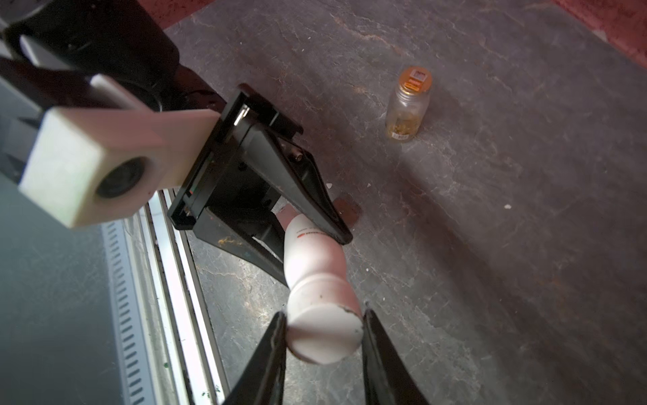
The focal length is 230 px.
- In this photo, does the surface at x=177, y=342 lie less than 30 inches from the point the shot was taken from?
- Yes.
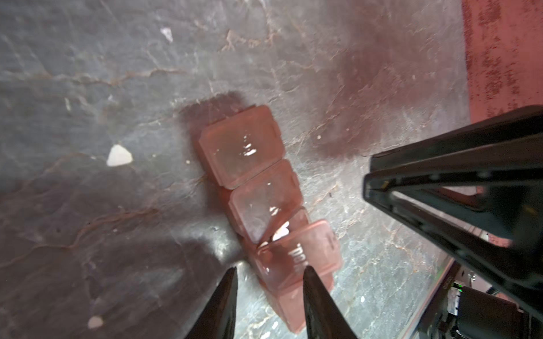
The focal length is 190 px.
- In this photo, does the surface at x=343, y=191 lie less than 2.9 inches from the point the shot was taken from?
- No.
